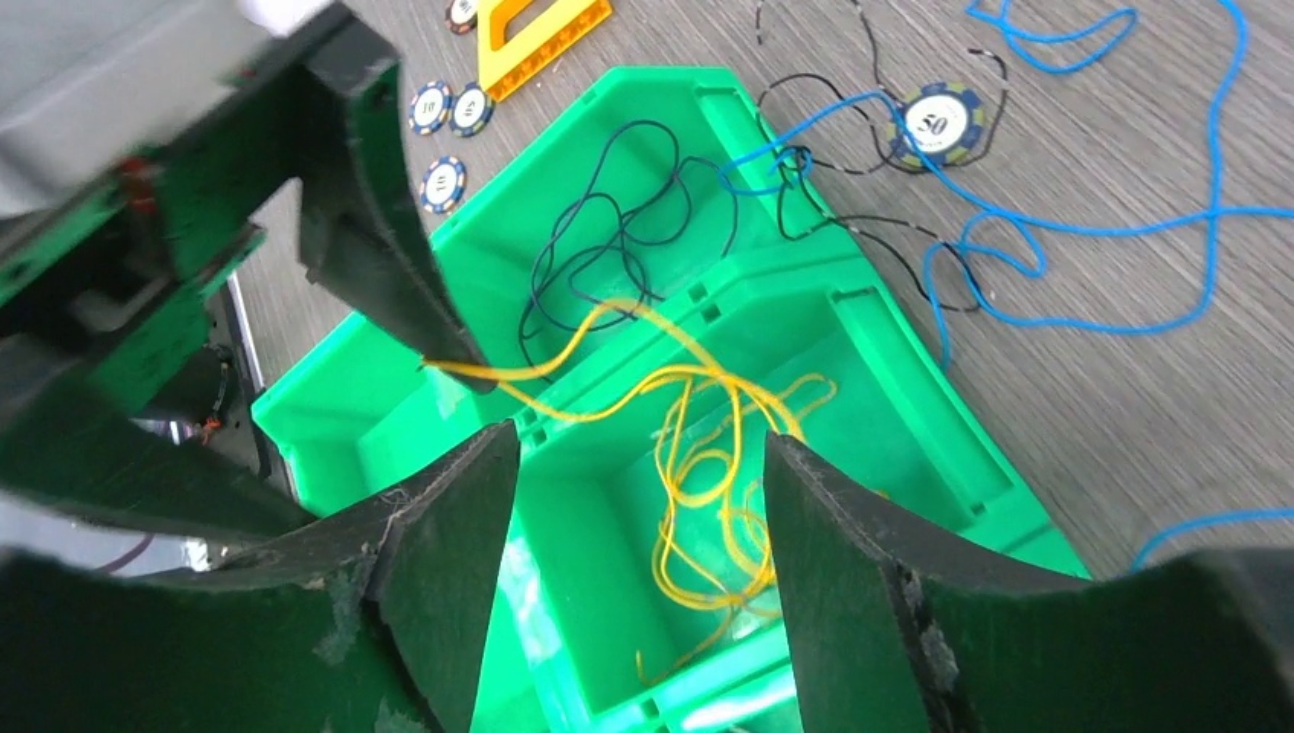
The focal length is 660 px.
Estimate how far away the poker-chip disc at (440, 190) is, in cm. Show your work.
Physical size ≈ 3.9 cm
Endpoints: (430, 211), (456, 160)
Apparent size = √((456 − 430)² + (211 − 160)²) = 57 px
Distance from the camera = focal length × physical size / apparent size = 660 × 3.9 / 57 = 45.2 cm
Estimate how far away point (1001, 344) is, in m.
0.267
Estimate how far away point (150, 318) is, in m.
0.153
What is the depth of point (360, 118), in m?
0.147
